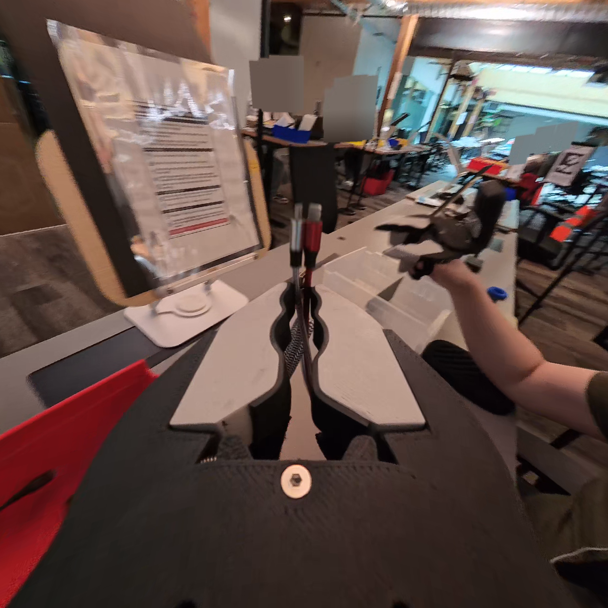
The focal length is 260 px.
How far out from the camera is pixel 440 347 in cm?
59.4

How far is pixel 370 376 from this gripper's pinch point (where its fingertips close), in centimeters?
7.7

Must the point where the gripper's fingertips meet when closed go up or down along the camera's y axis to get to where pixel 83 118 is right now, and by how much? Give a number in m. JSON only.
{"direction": "up", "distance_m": 0.210}

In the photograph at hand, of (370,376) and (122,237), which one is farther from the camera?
(122,237)

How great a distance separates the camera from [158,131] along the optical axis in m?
0.366

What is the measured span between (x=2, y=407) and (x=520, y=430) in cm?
97.4

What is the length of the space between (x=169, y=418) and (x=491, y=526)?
0.072m

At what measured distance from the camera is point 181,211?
1.358 feet

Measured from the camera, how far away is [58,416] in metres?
0.281

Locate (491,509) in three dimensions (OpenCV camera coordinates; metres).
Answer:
(0.036, 0.040, 0.049)

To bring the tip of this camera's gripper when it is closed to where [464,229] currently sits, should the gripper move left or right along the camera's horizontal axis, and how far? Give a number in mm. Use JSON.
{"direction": "right", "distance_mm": 269}

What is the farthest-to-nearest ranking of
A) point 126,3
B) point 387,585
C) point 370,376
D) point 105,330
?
1. point 105,330
2. point 126,3
3. point 370,376
4. point 387,585

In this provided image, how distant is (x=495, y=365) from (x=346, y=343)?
0.561m

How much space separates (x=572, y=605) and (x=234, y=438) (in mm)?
64

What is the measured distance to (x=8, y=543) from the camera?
10.26 inches

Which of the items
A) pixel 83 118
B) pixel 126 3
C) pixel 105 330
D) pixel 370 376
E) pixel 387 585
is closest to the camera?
pixel 387 585

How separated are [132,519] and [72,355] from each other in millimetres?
546

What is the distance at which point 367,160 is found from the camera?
4146mm

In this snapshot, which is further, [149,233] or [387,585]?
[149,233]

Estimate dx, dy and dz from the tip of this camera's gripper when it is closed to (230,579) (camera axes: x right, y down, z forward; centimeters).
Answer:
(-1.1, 5.1, -10.5)

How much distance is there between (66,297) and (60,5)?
171.3 cm

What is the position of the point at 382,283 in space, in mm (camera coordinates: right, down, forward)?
(237, -61, 767)

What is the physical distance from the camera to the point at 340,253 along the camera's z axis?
949 millimetres

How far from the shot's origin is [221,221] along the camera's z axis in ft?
1.560

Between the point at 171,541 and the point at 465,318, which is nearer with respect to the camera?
the point at 171,541

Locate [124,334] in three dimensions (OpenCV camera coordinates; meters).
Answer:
(-0.348, 0.059, 0.495)

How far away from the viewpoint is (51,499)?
29.2 cm
